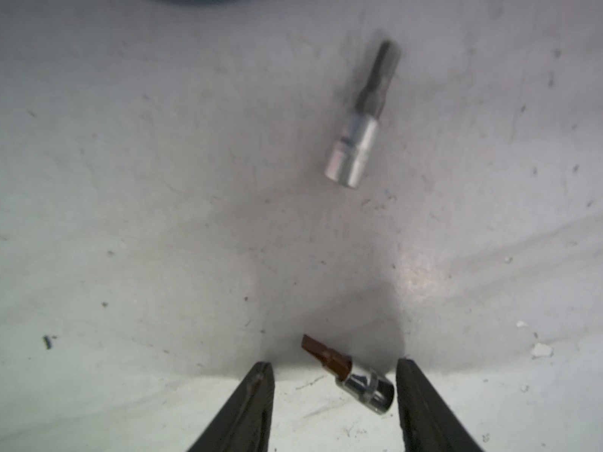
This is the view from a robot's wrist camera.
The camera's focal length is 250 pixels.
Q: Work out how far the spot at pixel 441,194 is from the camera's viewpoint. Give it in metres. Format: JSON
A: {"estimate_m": 0.070}
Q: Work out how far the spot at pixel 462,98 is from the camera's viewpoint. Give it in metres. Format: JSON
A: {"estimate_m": 0.062}
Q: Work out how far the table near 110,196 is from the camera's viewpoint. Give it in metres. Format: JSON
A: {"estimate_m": 0.078}
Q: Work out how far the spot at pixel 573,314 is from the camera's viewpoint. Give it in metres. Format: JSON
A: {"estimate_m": 0.080}
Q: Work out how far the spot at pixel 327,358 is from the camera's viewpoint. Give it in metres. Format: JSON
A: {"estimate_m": 0.091}
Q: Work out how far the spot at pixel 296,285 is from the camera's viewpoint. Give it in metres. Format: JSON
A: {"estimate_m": 0.083}
